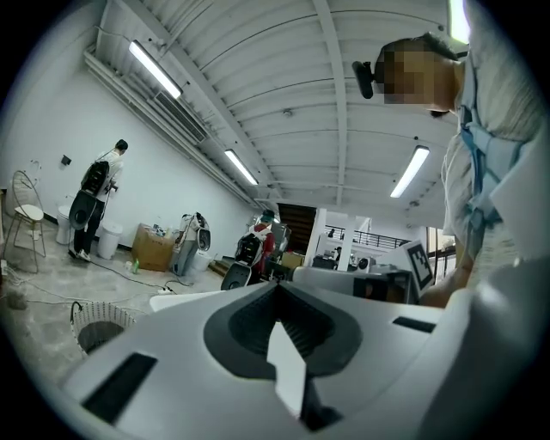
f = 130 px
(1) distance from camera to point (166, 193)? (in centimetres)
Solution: 241.1
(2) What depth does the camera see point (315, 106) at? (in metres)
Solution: 1.324
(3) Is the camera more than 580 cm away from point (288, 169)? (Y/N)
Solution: N
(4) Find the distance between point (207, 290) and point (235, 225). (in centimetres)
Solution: 281.6
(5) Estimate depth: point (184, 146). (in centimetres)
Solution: 221.9
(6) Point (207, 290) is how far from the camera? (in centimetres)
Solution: 203.1
